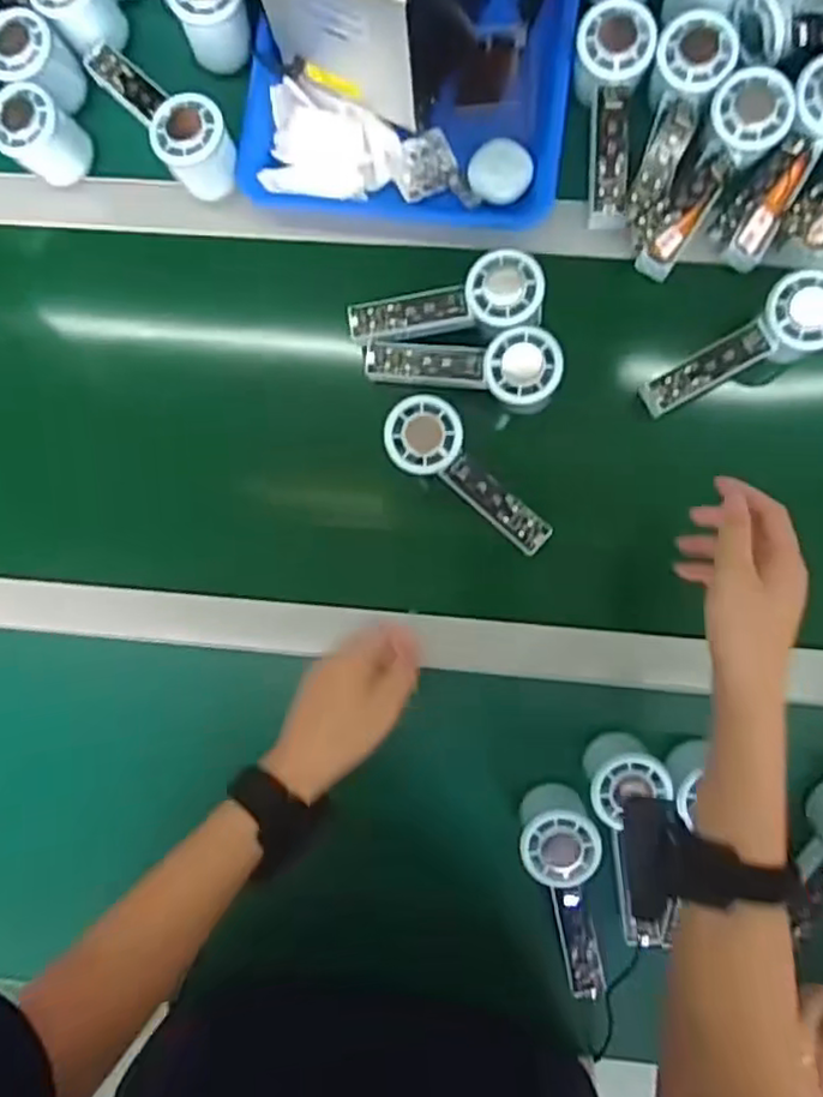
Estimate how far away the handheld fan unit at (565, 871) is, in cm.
57.8
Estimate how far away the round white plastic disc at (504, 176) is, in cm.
60.3
